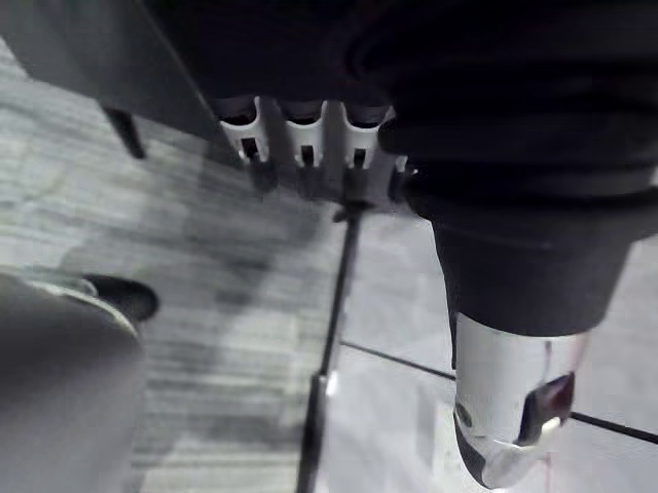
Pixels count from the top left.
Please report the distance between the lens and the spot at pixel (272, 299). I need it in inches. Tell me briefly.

Looks like 24.4 inches.

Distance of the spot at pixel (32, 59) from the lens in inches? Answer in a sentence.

It's 10.4 inches away.

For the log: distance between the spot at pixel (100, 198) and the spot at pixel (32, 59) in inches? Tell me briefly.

Approximately 11.3 inches.

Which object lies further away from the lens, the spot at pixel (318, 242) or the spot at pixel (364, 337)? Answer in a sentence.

It would be the spot at pixel (318, 242).

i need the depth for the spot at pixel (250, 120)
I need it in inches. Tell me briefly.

4.8 inches or so.

